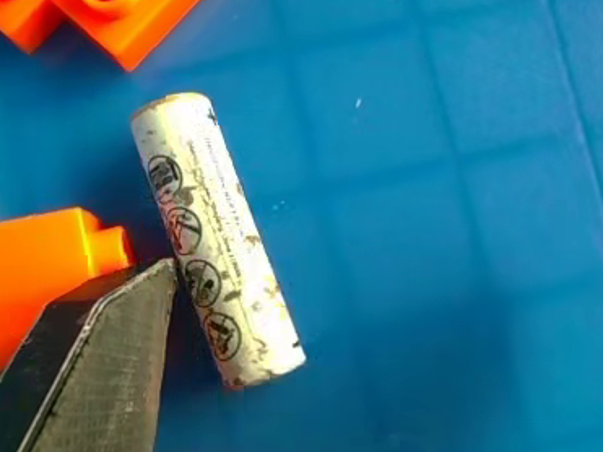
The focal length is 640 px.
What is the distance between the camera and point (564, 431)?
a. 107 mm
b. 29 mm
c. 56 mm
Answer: a
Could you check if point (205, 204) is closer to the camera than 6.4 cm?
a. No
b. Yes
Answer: a
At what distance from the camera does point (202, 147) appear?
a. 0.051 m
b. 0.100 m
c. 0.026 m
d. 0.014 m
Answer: b
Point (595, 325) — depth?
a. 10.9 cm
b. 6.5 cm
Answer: a
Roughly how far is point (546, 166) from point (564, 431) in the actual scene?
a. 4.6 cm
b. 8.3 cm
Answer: a
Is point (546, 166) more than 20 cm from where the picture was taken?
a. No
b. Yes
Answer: a
